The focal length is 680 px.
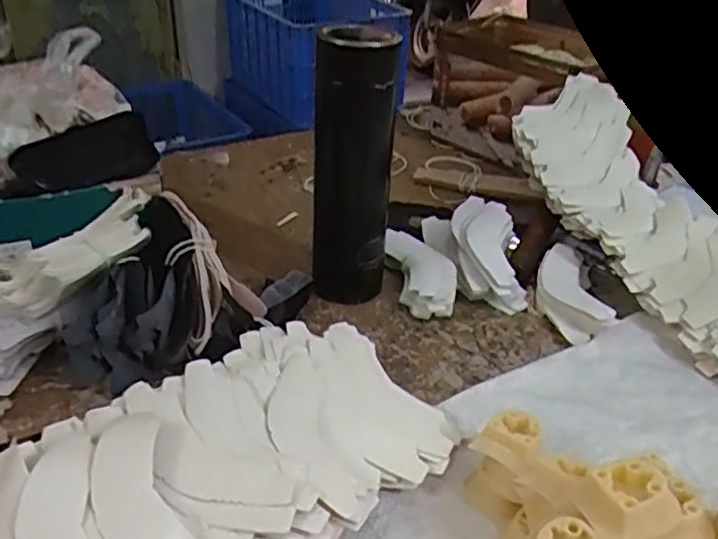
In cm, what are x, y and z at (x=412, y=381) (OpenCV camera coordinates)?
(4.1, 8.6, 51.9)

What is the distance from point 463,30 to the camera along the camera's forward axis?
0.981 m

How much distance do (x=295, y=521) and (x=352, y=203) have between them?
11.72 inches

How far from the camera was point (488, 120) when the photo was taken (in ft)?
2.903

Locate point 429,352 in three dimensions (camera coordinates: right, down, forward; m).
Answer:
(0.058, 0.068, 0.553)

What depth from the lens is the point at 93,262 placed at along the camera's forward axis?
0.510 meters

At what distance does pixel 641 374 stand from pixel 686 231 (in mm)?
162

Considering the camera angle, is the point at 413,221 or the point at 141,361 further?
the point at 413,221

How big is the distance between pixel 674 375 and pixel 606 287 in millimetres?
123

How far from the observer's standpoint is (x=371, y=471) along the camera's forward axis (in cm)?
39.8

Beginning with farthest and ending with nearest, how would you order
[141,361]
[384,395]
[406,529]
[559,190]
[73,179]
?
[559,190] → [73,179] → [141,361] → [384,395] → [406,529]

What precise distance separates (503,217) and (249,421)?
0.376m

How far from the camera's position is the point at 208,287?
0.525 m

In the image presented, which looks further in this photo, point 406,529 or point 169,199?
point 169,199

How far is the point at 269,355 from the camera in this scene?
446 mm

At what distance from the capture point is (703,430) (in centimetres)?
48.3

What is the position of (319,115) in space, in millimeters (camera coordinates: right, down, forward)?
(-32, -126, 552)

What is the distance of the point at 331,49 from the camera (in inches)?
20.34

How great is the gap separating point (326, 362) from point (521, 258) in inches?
10.82

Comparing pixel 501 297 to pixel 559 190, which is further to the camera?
pixel 559 190

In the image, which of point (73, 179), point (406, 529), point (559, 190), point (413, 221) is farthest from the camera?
point (413, 221)

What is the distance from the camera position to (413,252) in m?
0.655

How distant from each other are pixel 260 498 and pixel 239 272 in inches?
11.83
